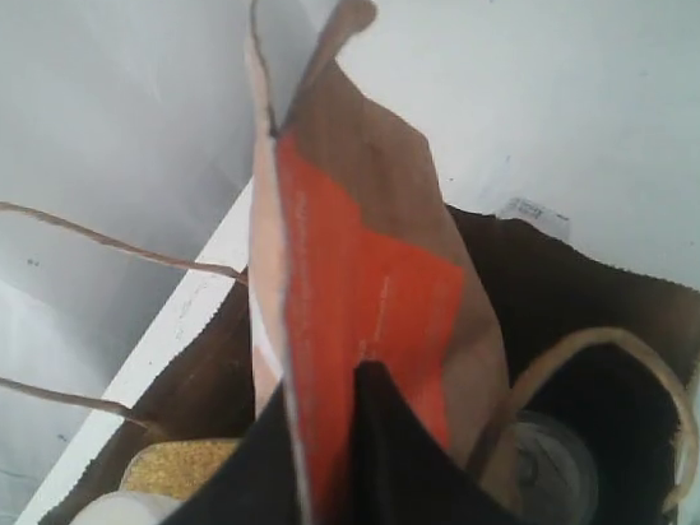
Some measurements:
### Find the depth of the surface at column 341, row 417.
9.6 cm.

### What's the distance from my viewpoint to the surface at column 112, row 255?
I'd estimate 67.1 cm.

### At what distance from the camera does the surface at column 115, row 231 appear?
66.6 cm.

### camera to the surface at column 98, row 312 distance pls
Maybe 67.5 cm.

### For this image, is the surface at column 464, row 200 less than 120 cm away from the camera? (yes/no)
yes

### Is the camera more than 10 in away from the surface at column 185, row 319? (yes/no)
yes

